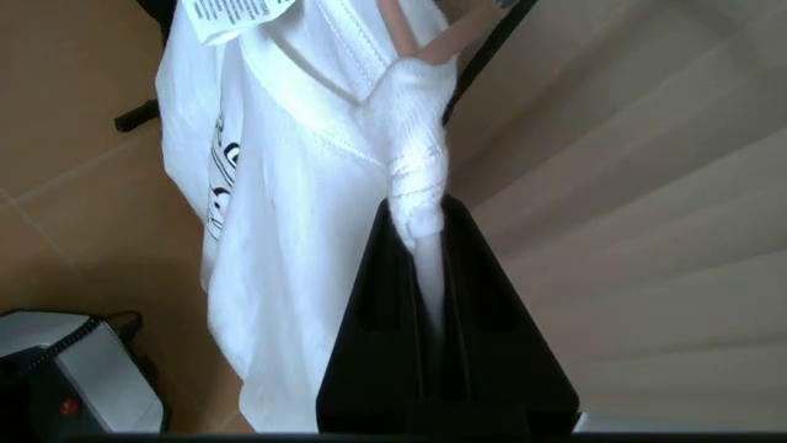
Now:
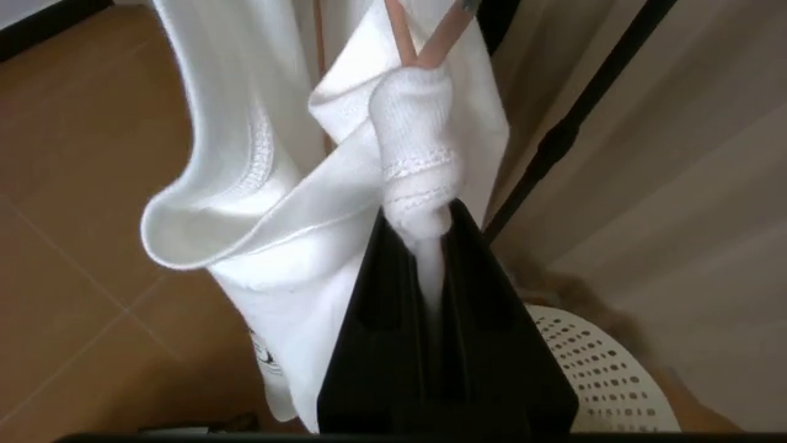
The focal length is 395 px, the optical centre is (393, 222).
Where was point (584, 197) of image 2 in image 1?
[472, 179]
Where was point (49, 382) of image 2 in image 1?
out of view
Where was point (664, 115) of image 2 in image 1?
[535, 120]
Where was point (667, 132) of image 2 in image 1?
[535, 135]
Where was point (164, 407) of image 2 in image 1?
[42, 302]
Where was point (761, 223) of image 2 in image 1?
[586, 221]
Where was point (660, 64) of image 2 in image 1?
[538, 78]
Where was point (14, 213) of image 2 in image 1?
out of view
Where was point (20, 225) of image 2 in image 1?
out of view
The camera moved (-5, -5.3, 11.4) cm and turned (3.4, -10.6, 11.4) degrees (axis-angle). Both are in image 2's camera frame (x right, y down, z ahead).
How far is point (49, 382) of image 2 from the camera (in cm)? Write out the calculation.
Match in image 1: out of view, so can't triangulate
Depth ≈ 94.8 cm
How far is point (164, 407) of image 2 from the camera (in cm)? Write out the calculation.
Match in image 1: (42, 302)
Lens distortion: too large to triangulate
Depth ≈ 96.2 cm
